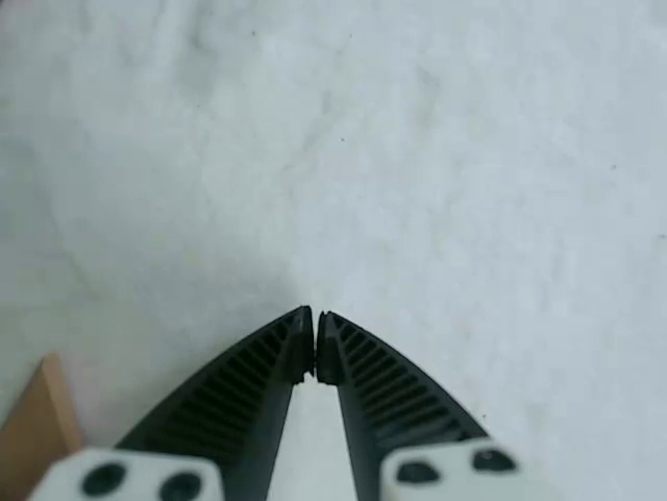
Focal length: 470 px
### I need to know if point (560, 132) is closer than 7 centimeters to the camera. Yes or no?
no

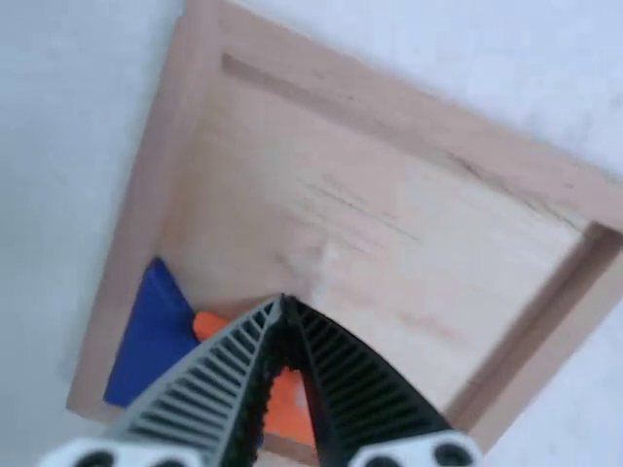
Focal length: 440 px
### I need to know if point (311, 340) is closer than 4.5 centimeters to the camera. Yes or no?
no

